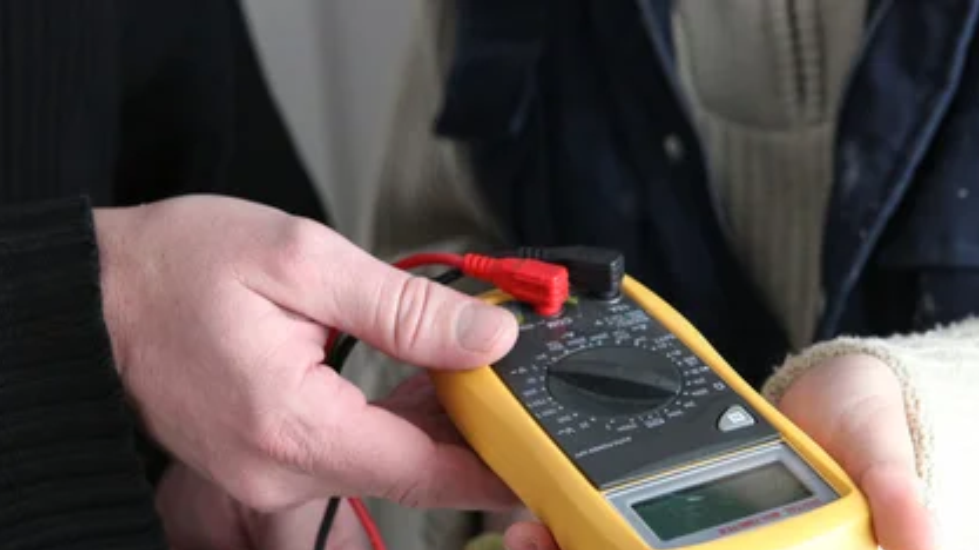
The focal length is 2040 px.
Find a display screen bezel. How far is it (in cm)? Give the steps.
Pixel: (719, 475)
Edges: (620, 513), (822, 480)
Apparent size = √((822 - 620)² + (513 - 480)²) = 205 px
True size ≈ 5.6 cm
Distance from the camera = focal length × true size / apparent size = 2040 × 5.6 / 205 = 55.7 cm
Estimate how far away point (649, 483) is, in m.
0.556
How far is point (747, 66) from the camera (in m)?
0.764
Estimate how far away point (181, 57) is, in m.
0.767
